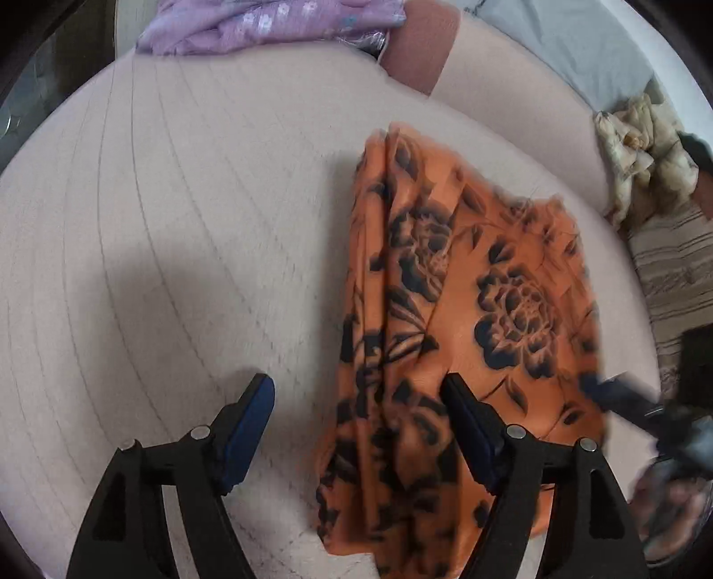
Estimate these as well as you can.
the surface at <201, 138> z distance from camera: 17cm
the surface at <545, 144> to the surface at <338, 532> straight line: 70cm
farthest of the surface at <339, 530> and the surface at <160, 348>: the surface at <160, 348>
